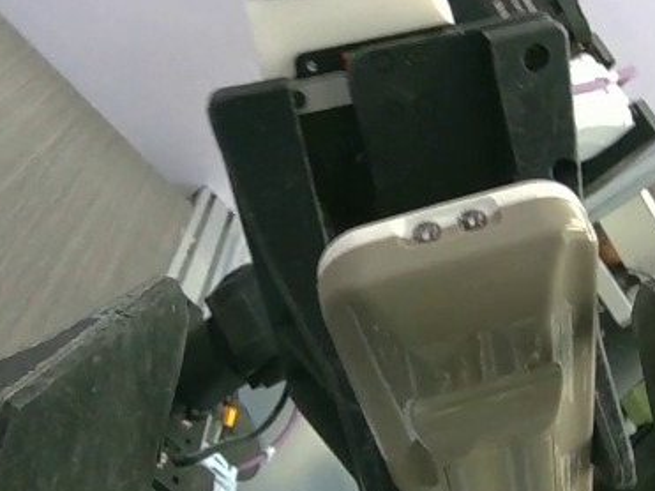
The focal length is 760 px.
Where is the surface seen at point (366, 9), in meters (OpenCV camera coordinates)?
(0.011, -0.067, 0.214)

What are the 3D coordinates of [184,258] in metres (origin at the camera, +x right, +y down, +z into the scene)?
(-0.138, 0.012, 0.791)

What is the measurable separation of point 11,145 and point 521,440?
605 mm

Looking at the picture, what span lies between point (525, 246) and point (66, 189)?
62.7cm

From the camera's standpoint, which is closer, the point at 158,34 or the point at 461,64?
the point at 461,64

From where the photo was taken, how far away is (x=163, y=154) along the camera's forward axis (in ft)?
2.859

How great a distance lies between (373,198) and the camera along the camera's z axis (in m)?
0.229

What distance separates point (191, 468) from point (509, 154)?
0.474 metres

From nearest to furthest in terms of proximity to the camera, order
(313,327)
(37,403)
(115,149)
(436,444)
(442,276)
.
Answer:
(37,403) < (442,276) < (436,444) < (313,327) < (115,149)

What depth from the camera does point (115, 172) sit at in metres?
0.778

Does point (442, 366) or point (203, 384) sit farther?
point (203, 384)

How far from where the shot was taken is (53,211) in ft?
2.188

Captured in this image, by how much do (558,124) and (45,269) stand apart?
50.2cm

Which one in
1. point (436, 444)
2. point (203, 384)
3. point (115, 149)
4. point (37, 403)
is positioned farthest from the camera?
point (115, 149)

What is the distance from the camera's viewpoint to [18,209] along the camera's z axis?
2.072 feet

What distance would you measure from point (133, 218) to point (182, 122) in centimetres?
14.9

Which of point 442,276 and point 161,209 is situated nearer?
point 442,276

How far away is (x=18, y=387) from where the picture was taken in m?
0.098

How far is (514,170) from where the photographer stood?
0.664 ft

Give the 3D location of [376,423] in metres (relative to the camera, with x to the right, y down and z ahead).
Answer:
(0.010, 0.035, 0.155)

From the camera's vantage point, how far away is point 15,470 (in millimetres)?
89

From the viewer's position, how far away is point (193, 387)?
2.022 ft

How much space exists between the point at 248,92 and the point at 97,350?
0.102 m
